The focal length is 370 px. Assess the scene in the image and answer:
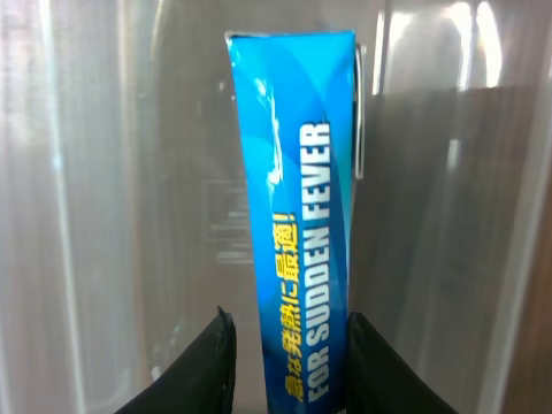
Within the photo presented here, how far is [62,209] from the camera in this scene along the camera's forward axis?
0.177m

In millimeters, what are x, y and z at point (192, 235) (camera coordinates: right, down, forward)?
(-41, 14, 187)

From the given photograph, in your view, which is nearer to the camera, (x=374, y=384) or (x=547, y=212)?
(x=374, y=384)

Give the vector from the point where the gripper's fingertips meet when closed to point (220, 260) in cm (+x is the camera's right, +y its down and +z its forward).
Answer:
(-3.2, -0.7, 9.7)

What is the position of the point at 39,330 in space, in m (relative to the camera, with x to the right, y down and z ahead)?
(-0.118, 0.062, 0.189)

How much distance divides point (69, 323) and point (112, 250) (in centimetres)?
4.5

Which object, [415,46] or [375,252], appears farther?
[375,252]

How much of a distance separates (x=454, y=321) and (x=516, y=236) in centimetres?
6.2

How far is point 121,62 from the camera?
0.540ft

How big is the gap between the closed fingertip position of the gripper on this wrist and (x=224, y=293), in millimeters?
106

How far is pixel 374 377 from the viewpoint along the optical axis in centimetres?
6.7

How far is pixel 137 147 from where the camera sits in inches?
6.85

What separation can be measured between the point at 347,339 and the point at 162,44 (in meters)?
0.147

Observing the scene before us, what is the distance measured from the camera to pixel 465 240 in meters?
0.206

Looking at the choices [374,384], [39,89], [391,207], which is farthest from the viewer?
[391,207]

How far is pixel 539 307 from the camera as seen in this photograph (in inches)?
8.81

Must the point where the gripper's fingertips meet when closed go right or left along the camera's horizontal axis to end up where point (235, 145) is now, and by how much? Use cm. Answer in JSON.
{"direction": "left", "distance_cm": 2.3}

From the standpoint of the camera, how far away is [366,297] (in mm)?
207

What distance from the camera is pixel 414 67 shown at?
0.590 ft

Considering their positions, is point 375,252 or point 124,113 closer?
point 124,113

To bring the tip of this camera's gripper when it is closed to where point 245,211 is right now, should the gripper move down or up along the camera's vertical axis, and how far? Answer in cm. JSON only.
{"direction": "up", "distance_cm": 3.2}

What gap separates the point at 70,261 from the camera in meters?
0.183

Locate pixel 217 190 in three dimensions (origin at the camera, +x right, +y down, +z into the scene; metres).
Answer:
(-0.028, -0.008, 0.183)

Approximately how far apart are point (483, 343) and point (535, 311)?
0.125ft

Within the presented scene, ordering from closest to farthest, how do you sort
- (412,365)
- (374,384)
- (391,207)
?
(374,384) < (391,207) < (412,365)

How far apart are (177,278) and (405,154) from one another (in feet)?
0.435

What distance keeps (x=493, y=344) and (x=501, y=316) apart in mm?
19
